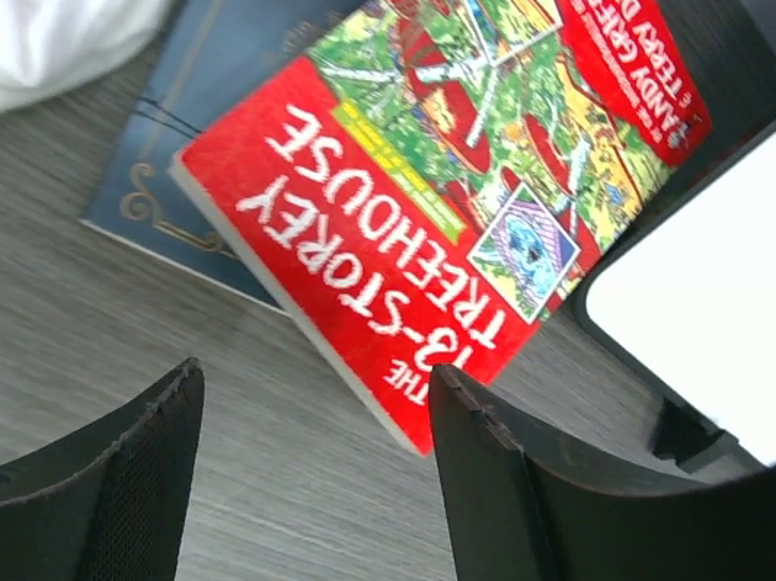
Which is nearer the right edge of the frame, the blue book at pixel (254,12) or the red book at pixel (436,172)?

The red book

To touch the blue book at pixel (254,12) and then the red book at pixel (436,172), should the gripper travel to the right or left?

Right

Using the usual image convention with the origin at the top-left corner, which has a greater row index: the red book at pixel (436,172) or the blue book at pixel (254,12)?

The red book

